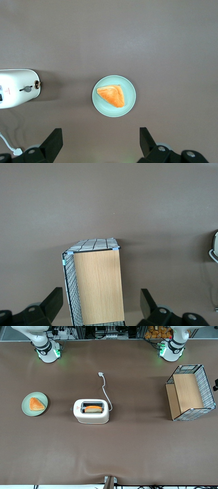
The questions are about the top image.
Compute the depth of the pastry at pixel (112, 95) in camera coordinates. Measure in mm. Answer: 574 mm
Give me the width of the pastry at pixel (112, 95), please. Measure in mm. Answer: 104 mm
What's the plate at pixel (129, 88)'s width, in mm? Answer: 200 mm
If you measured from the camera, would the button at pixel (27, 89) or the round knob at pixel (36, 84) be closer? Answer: the button
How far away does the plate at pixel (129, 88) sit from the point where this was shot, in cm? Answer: 60.5 cm
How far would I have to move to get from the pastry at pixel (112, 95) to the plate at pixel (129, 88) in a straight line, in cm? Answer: 9.1 cm
